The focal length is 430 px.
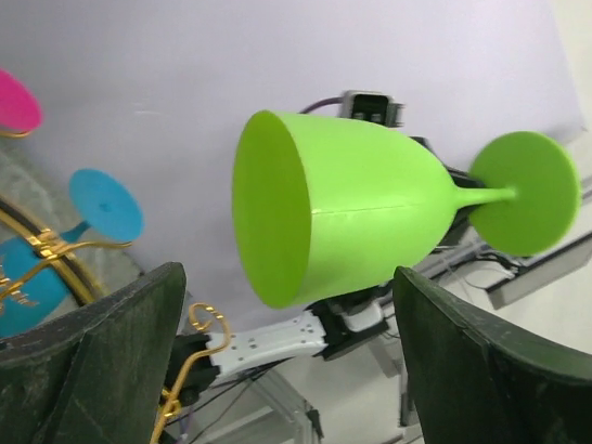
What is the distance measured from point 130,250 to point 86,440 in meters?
0.812

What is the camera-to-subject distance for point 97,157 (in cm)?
75.0

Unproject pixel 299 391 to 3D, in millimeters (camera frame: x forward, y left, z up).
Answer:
(1226, -11, -491)

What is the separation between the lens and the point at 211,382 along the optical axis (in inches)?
22.19

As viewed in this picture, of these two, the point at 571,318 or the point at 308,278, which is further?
the point at 571,318

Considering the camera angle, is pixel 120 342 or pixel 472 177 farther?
pixel 472 177

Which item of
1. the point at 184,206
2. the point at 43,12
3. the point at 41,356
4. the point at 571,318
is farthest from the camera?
the point at 571,318

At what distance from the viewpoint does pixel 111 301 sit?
104 mm

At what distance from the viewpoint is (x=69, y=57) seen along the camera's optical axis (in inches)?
26.61

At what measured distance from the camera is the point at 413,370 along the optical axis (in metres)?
0.116

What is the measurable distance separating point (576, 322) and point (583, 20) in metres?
0.799

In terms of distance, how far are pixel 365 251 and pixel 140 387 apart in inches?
3.72

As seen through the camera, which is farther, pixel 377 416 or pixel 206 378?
pixel 377 416

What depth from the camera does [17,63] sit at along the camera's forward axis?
2.225 feet

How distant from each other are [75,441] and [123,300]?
1.38 inches

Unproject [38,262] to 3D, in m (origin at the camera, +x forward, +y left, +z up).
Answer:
(0.263, 0.162, -0.026)

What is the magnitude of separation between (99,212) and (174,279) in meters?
0.251

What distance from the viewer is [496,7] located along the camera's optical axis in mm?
699

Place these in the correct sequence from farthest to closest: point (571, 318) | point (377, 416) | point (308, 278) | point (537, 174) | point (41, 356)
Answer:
point (377, 416), point (571, 318), point (537, 174), point (308, 278), point (41, 356)

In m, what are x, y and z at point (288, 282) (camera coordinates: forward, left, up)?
(0.166, 0.003, -0.023)

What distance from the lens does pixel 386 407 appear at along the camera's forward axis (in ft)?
4.316

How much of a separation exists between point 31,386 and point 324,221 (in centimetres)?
10.3

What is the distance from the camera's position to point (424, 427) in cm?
10.3
